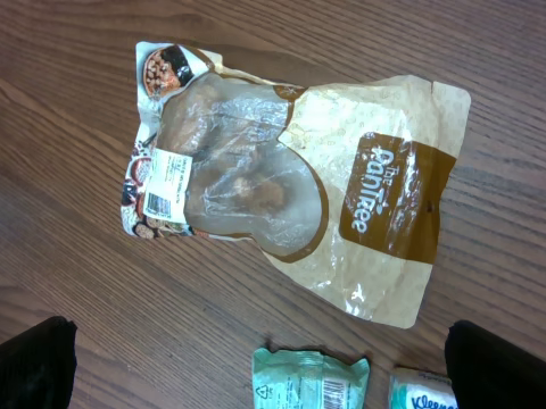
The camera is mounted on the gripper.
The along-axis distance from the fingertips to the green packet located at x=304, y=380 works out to 10.4 cm.
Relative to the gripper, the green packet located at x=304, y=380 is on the right.
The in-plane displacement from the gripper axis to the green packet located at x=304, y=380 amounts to 2.3 cm to the right and 14.0 cm down.
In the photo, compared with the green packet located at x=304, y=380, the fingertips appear higher.
